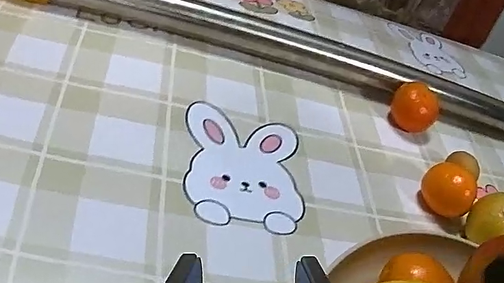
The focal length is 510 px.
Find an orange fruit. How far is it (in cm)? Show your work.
Pixel: (413, 111)
Opposite edges: (408, 132), (421, 82)
Size in pixels = sqrt((421 - 408)**2 + (132 - 82)**2) = 52 px
Actual size ~ 3.7 cm
Distance = focal length * actual size / size in pixels = 510 * 3.7 / 52 = 36.3 cm
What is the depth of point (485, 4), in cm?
72.4
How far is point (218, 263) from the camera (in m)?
0.230
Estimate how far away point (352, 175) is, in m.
0.305
